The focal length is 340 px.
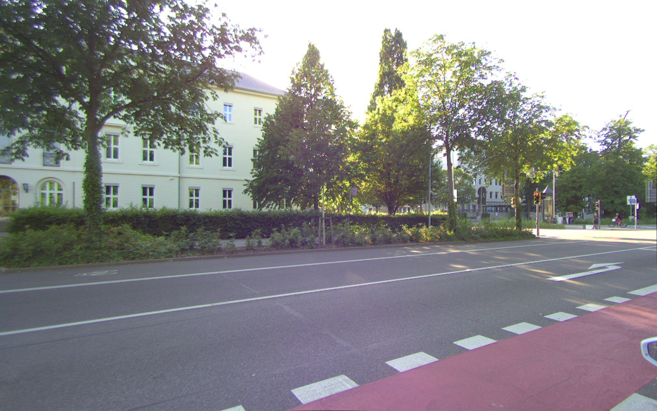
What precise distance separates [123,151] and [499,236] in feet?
96.6

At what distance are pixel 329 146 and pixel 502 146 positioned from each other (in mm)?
13070

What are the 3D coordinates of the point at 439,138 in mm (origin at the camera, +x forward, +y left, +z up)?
(17867, -5738, 3551)

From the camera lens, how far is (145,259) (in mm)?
10641

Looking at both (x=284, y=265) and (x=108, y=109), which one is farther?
(x=108, y=109)

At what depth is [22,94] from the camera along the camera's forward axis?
10.5 metres

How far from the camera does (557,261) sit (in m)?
9.61

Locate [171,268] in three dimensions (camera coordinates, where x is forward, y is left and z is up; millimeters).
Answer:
(8959, 4239, -1538)

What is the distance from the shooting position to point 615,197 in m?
51.9

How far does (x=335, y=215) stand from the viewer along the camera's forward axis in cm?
2176

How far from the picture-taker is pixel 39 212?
1412 cm

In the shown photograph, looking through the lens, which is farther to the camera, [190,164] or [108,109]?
[190,164]

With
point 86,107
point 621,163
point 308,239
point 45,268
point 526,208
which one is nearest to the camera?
point 45,268

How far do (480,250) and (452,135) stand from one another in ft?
24.3

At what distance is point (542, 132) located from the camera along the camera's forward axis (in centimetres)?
2317

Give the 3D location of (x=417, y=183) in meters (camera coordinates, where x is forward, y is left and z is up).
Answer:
(26.58, -6.87, 1.83)

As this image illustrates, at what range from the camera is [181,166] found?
3087cm

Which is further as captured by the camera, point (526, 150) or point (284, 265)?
point (526, 150)

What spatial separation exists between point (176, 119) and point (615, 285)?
39.0 ft

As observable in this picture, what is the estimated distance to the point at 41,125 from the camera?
10858mm

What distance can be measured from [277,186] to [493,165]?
1446 cm

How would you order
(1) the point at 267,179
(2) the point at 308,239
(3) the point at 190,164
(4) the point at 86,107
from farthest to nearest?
1. (3) the point at 190,164
2. (1) the point at 267,179
3. (2) the point at 308,239
4. (4) the point at 86,107

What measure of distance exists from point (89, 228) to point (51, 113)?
4526 millimetres
